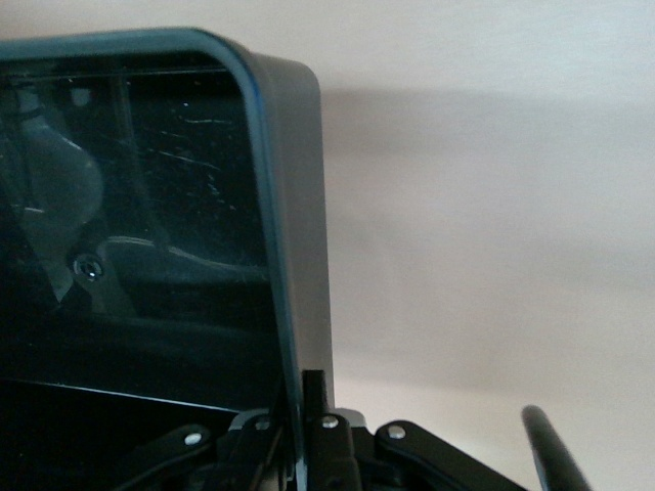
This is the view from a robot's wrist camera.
Query: how far behind the point at <393, 454>, depth-wise, is the point at <293, 418>?
A. 2.4 cm B. 4.7 cm C. 9.2 cm
Result: A
Query: How far is the point at <147, 421> from where the picture was taken?
A. 45.7 cm B. 25.1 cm
Result: B
Query: whats closer to the camera the point at <489, 55> or the point at <447, 219>
A. the point at <447, 219> B. the point at <489, 55>
Result: B
Query: What's the distance from my viewpoint to the point at <135, 224>?
A. 11.8 cm B. 5.7 cm C. 24.1 cm
Result: C
Query: Depth estimate for the point at <449, 54>, please.
A. 26.6 cm B. 18.2 cm
Result: A
